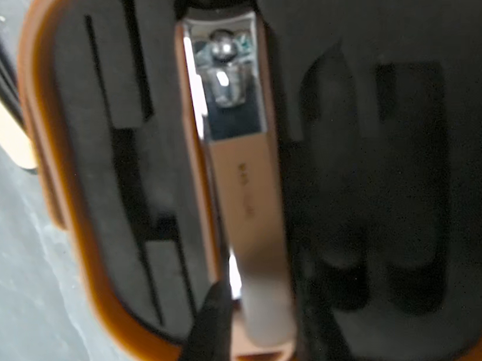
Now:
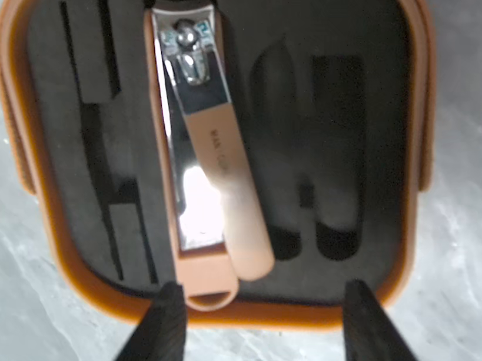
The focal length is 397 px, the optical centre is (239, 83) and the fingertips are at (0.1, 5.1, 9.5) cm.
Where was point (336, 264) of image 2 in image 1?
[415, 318]
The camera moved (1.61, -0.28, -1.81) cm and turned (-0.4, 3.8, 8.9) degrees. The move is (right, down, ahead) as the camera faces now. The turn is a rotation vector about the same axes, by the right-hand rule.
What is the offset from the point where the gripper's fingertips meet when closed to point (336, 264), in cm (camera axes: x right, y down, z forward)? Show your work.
Same point in image 1: (415, 318)
Lens distortion: small
Corrected for the turn = (415, 318) rotated by (0.4, -3.8, -8.9) degrees = (416, 280)
Parallax in x = 416 − 336 = 80 px
Pixels from centre = 416 − 239 = 177 px
Depth = (focal length × move right − pixels from centre × move ahead) ÷ parallax = (397 × 1.61 − 177 × (-1.81)) ÷ 80 = (639.17 − (-320.37)) ÷ 80 = 959.54 ÷ 80 = 12.0 cm
Right of the camera ≈ 2.9 cm
Down from the camera ≈ 5.1 cm
Offset = (right, down, depth) − fingertips = (2.9, 5.1, 12.0) − (0.1, 5.1, 9.5) = (2.8, 0.0, 2.5) cm
Is that point where the fingertips would close? no
